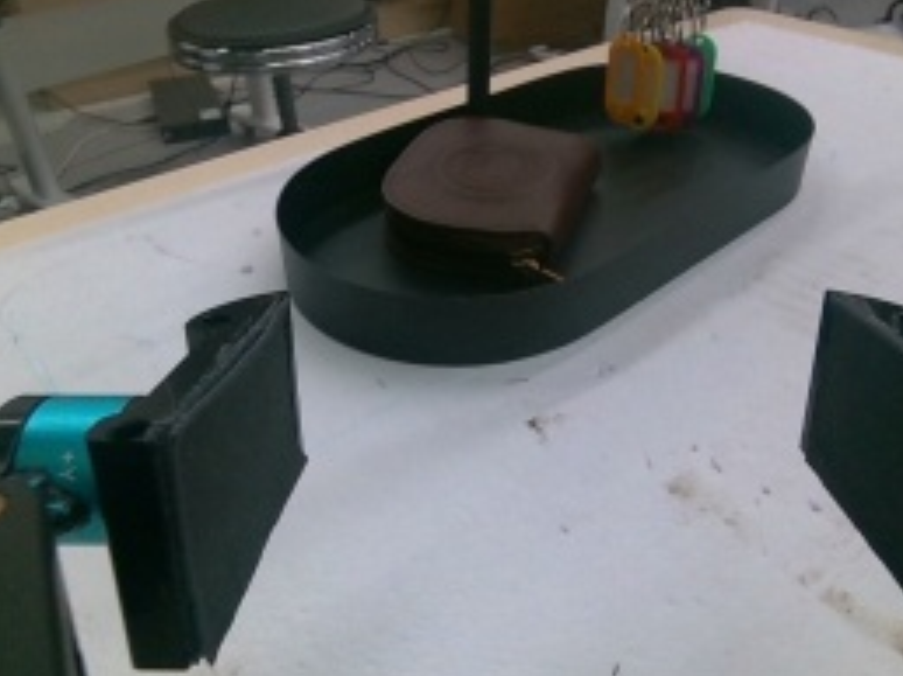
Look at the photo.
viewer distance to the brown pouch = 13.1 inches
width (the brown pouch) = 3.5 inches
